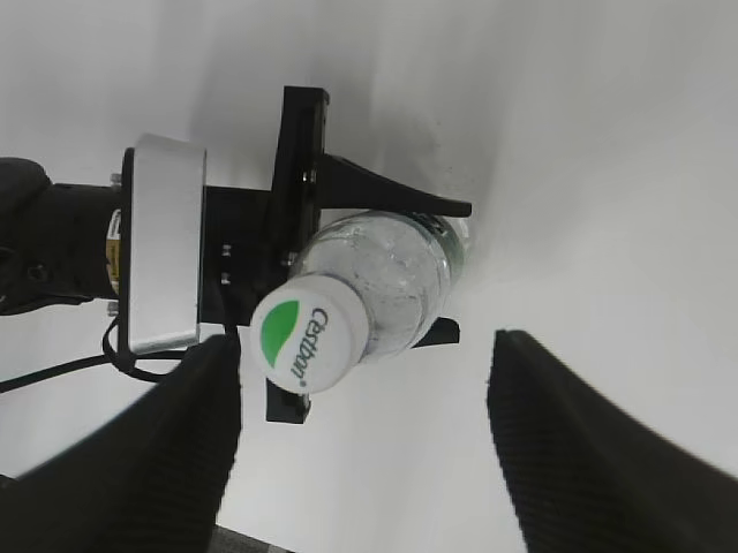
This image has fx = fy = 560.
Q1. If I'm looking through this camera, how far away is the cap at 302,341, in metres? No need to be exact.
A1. About 0.14 m from the camera.

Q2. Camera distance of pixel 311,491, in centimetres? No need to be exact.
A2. 37 cm.

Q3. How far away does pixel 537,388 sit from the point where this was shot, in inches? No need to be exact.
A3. It's about 4 in away.

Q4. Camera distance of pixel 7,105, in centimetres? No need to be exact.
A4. I'd estimate 39 cm.

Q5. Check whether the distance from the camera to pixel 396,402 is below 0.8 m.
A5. yes

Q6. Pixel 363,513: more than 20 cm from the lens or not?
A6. yes

